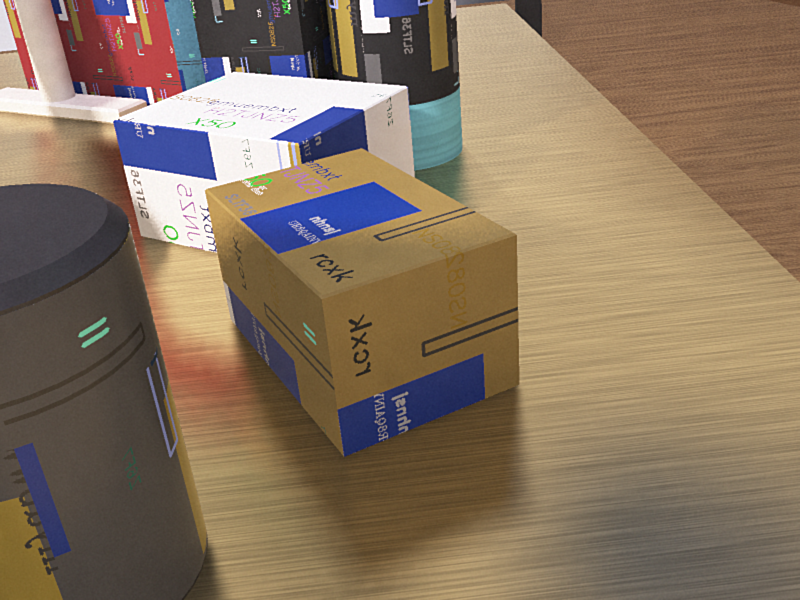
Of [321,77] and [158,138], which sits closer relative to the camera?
[158,138]

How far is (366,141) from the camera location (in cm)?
42.8

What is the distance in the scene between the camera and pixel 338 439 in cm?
29.3

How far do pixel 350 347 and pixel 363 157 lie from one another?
0.393ft

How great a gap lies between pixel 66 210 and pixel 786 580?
210 millimetres

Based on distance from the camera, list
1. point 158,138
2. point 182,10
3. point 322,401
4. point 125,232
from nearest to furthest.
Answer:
point 125,232
point 322,401
point 158,138
point 182,10

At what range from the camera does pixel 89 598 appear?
8.47 inches

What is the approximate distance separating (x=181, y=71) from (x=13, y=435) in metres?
0.490

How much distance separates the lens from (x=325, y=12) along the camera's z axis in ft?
1.749

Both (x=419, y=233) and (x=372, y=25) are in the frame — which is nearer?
(x=419, y=233)

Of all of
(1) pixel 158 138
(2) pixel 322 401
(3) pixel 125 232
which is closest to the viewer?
(3) pixel 125 232

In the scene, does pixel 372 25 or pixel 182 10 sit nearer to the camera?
pixel 372 25

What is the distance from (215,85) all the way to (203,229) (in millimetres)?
93

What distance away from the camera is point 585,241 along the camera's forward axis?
42.3cm

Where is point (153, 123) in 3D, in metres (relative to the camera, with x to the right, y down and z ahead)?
(-0.121, -0.087, 0.429)

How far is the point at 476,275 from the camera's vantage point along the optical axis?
29.1 cm

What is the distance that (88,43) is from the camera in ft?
2.270

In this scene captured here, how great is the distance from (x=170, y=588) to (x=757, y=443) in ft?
0.614

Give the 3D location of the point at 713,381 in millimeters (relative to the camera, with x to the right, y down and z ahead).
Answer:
(113, 29, 315)

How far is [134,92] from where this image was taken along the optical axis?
692mm

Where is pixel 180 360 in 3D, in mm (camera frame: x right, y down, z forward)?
(-90, 25, 358)

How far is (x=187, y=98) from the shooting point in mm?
465

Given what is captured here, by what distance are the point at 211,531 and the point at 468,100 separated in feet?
1.474
